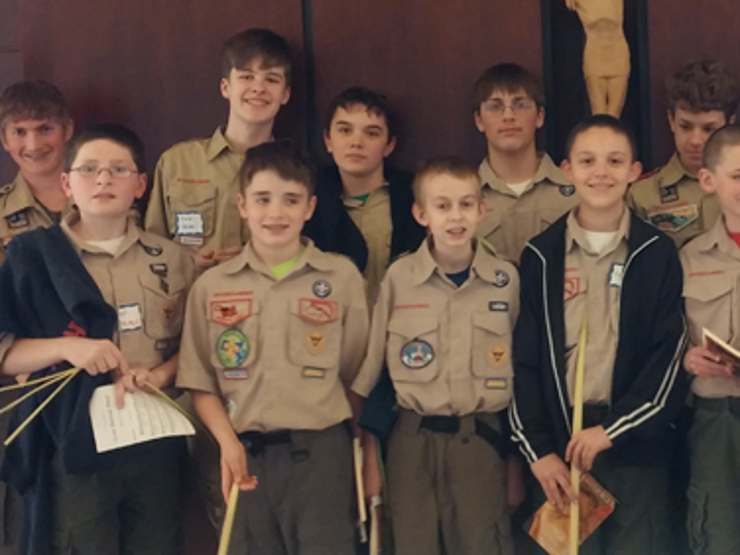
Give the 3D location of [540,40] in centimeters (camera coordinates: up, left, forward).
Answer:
(76, -54, 327)

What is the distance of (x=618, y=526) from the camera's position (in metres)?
2.61

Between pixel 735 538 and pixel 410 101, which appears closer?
pixel 735 538

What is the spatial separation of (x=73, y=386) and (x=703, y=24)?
7.03 ft

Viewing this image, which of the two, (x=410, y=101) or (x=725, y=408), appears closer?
(x=725, y=408)

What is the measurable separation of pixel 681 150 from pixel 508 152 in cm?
52

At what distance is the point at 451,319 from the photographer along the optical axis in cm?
263

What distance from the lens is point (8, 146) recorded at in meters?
3.18

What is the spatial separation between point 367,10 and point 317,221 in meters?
0.80

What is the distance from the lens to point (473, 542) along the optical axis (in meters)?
2.61

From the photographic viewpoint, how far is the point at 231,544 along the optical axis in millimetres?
2675

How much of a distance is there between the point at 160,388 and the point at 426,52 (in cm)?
137

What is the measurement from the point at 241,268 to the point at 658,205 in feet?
4.03

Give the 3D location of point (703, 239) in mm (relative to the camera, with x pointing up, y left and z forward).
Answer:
(98, -865, 2640)

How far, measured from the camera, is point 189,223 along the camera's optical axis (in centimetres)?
315

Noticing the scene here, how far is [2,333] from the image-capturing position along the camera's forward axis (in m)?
2.69

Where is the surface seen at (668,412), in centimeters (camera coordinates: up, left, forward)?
(-33, -73, 251)

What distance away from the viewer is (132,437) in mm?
2591

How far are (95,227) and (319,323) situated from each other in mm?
621

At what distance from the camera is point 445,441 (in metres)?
2.63

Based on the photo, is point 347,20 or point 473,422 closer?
point 473,422
